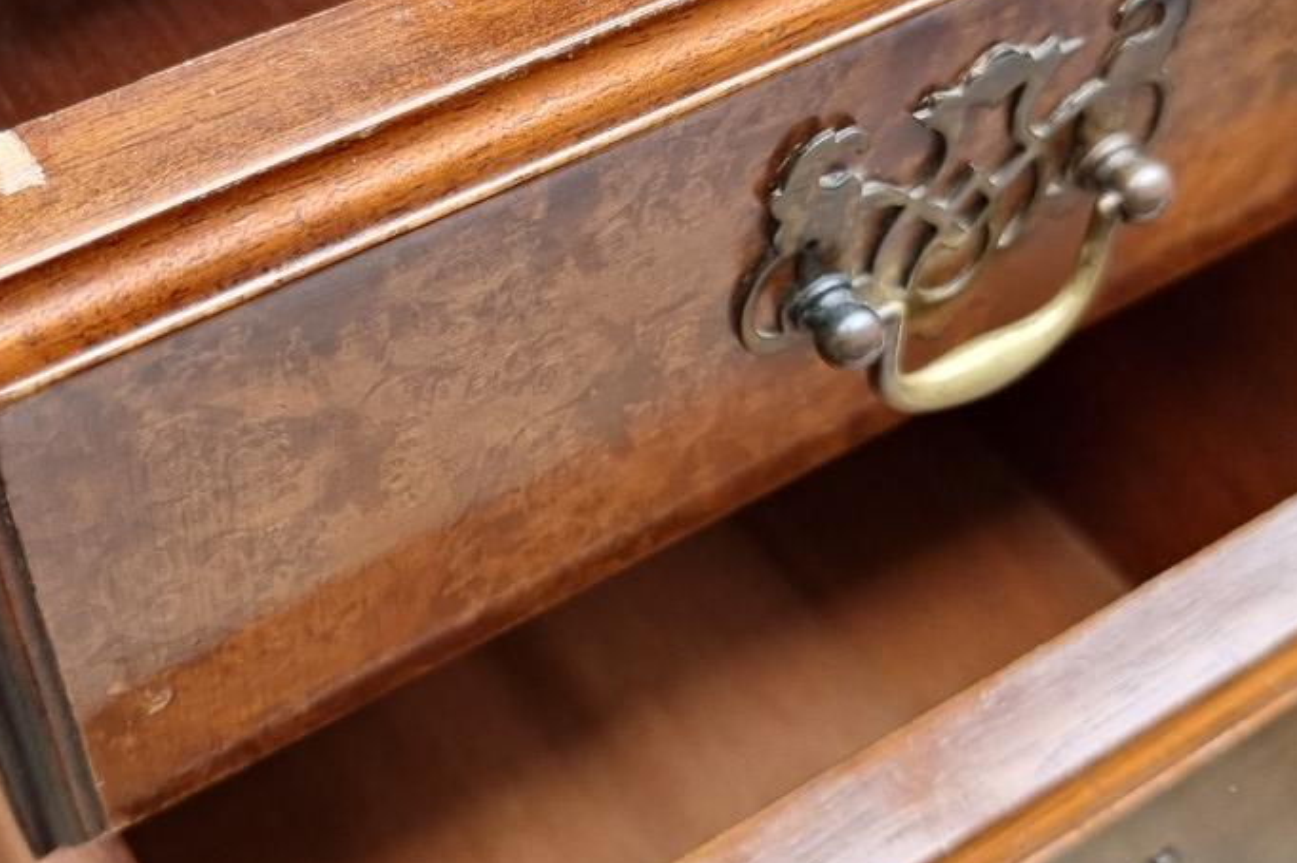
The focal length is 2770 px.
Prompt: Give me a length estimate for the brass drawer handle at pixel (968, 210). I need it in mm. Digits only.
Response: 108

